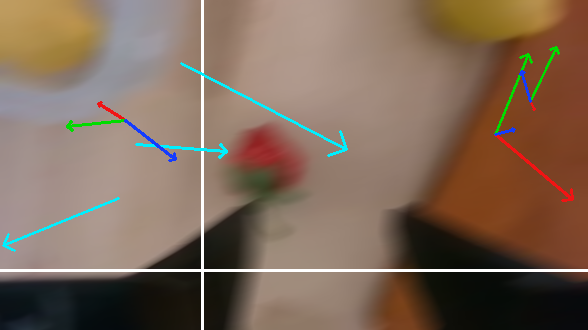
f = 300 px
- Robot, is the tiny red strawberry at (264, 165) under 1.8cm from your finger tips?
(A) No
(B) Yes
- (A) No
